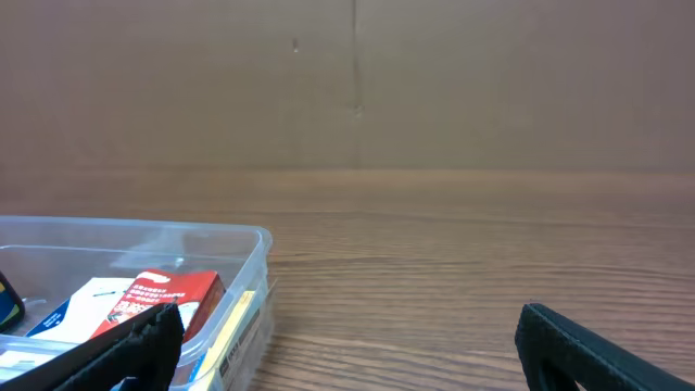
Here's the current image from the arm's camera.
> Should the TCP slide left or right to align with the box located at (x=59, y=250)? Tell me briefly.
The box located at (x=59, y=250)? left.
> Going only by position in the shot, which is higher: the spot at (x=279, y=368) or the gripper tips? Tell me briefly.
In the shot, the gripper tips appear higher than the spot at (x=279, y=368).
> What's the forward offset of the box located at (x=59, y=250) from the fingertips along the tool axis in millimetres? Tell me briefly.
224mm along the approach axis.
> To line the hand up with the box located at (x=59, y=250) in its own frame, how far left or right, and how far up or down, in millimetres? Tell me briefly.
Move the gripper 291mm to the left and 128mm down.
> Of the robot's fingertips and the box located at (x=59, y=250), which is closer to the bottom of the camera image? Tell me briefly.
The robot's fingertips are closer to the bottom edge than the box located at (x=59, y=250).
